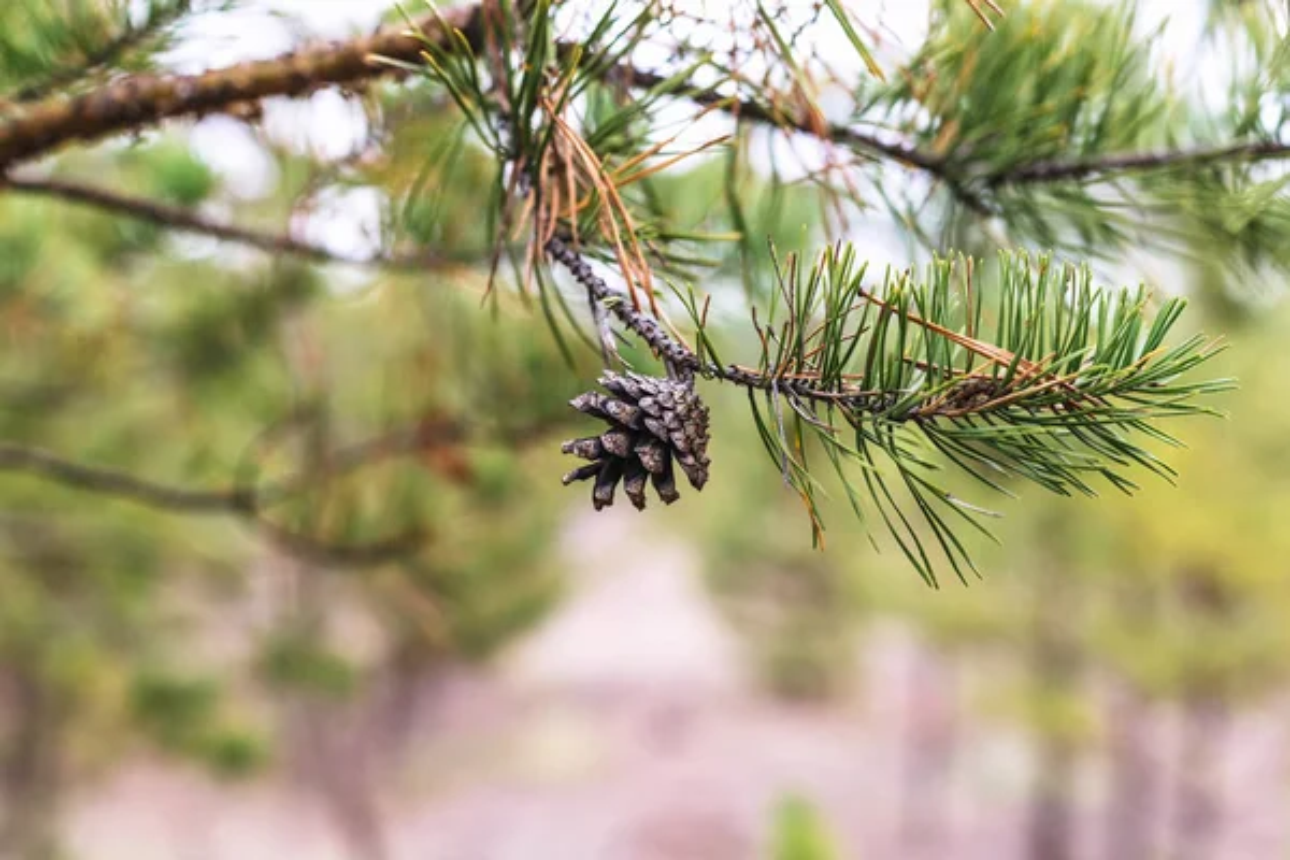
Operator: 0.7 inches wide hole, the pine cone near column 641, row 439 pass or not
Write 1 for yes and 0 for no.
Robot: 0
Operator: What's the distance from my viewpoint to the pine cone near column 641, row 439? Answer in inches.
Robot: 14
